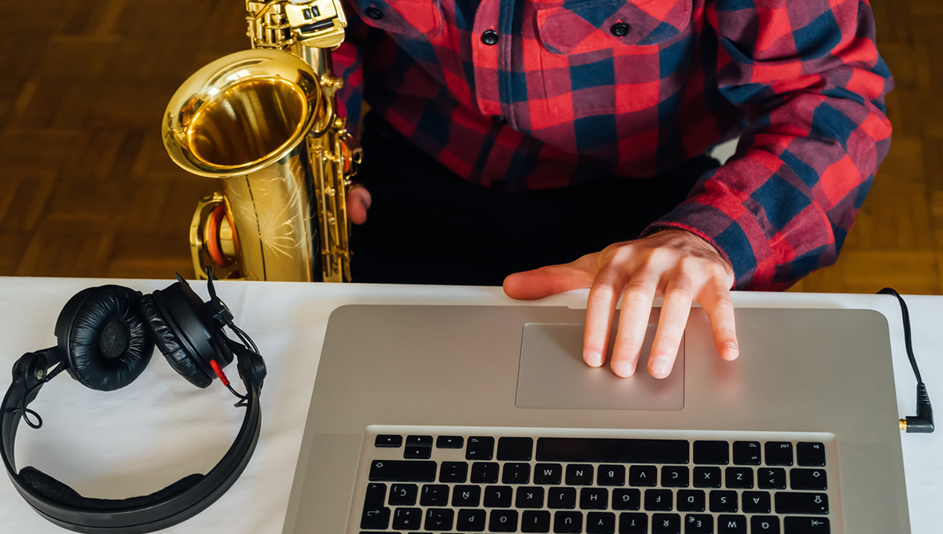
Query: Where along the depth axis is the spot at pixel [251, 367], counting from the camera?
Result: 86.9 cm
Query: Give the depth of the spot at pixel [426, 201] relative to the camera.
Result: 124.9 cm
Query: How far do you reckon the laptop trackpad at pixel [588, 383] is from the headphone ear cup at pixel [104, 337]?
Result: 31.9 cm
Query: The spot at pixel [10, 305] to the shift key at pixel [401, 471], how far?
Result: 33.0 cm
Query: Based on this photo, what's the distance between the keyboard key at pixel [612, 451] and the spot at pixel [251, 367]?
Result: 24.2 cm
